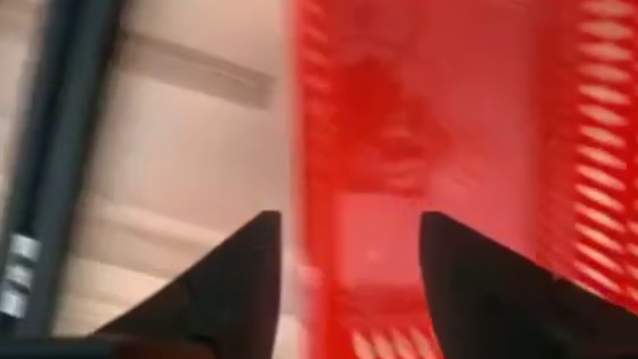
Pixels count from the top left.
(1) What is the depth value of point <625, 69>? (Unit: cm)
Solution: ~15.8 cm.
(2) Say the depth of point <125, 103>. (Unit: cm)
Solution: ~17.9 cm.
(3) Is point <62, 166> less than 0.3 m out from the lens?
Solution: Yes.
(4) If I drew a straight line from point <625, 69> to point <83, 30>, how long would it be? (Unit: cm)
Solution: ~16.8 cm.
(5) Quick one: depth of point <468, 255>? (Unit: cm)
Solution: ~8.3 cm.
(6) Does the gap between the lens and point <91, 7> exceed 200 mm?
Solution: No.
